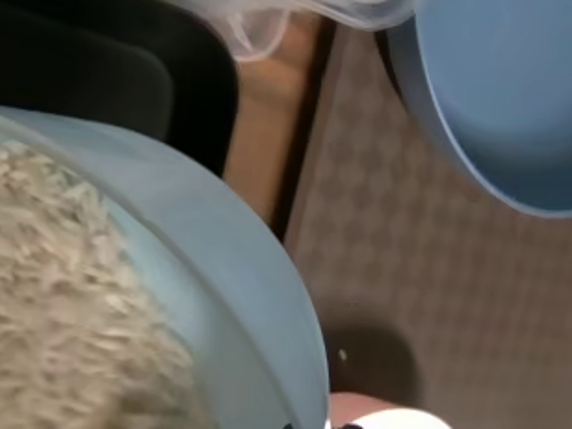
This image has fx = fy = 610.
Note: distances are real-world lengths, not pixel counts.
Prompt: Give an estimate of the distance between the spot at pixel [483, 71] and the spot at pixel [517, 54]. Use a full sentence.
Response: The spot at pixel [483, 71] and the spot at pixel [517, 54] sit about 1.0 inches from each other.

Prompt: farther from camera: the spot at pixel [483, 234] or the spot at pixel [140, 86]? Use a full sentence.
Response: Between the spot at pixel [483, 234] and the spot at pixel [140, 86], the one lying at greater depth is the spot at pixel [483, 234].

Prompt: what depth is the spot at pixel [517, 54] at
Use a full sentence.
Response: From the look of it, the spot at pixel [517, 54] is 12.6 inches from the camera.

